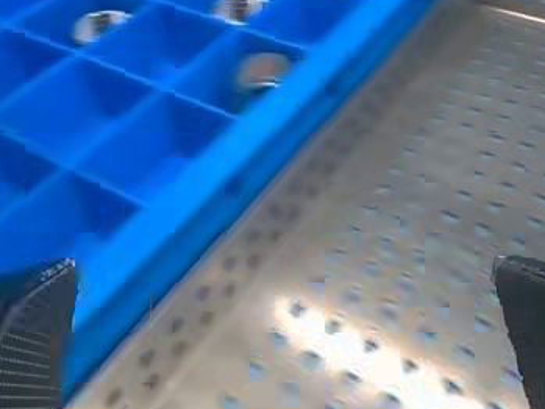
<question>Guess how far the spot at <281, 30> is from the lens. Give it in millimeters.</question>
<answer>344mm.</answer>
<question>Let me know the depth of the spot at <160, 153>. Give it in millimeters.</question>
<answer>291mm.</answer>
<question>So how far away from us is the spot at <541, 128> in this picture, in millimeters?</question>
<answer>328mm.</answer>
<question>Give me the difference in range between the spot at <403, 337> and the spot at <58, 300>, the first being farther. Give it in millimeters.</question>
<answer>153mm.</answer>
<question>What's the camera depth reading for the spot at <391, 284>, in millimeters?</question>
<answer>259mm.</answer>
